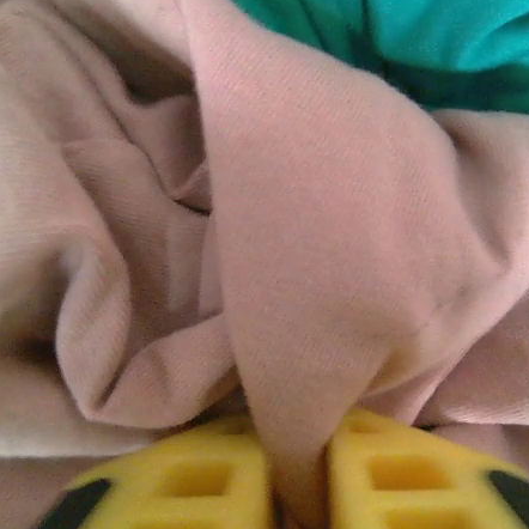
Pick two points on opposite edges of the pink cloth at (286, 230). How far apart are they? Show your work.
Actual span ≈ 7.5 cm
Opposite edges: (286, 40), (286, 504)
Apparent span = 504 − 40 = 464 px
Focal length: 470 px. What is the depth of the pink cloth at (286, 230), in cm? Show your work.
Distance = focal length × actual span ÷ apparent span = 470 × 7.5 ÷ 464 = 7.6 cm
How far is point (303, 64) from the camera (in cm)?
7.4
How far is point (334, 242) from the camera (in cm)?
7.3
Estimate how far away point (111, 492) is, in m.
0.06
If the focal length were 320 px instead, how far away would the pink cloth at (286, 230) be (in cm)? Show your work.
Distance = focal length × actual span ÷ apparent span = 320 × 7.5 ÷ 464 = 5.2 cm
